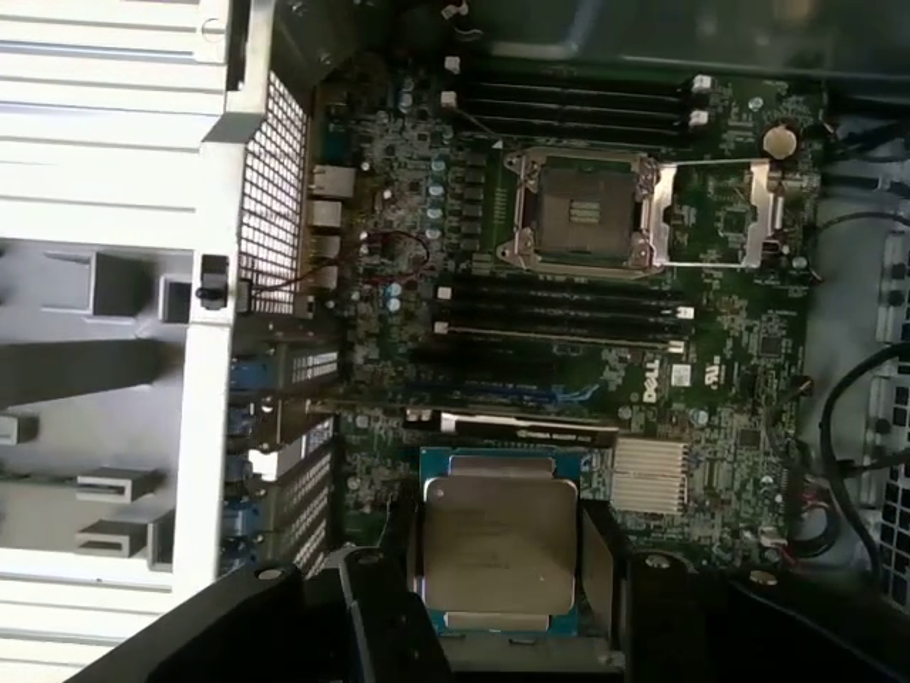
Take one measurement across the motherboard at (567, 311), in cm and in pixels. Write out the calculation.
True size ~ 29.8 cm
Edges: (324, 297), (804, 325)
Size in the image = sqrt((804 - 324)**2 + (325 - 297)**2) = 481 px
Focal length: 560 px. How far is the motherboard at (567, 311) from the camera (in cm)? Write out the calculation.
Distance = focal length * true size / size in the image = 560 * 29.8 / 481 = 34.7 cm
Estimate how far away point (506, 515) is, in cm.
15.8
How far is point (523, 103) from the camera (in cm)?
34.2
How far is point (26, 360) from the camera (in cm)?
25.8
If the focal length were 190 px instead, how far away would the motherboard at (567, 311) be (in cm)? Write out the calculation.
Distance = focal length * true size / size in the image = 190 * 29.8 / 481 = 11.8 cm
